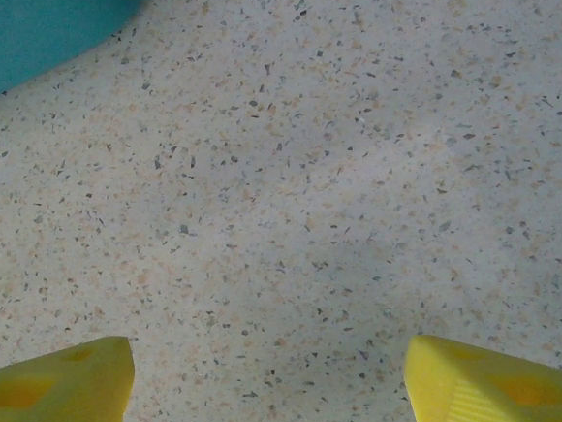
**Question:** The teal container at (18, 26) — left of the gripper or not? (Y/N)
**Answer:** Y

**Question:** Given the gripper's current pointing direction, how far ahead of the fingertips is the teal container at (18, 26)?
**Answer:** 8.7 centimetres

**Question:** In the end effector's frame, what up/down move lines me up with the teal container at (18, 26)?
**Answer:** up 7.3 centimetres

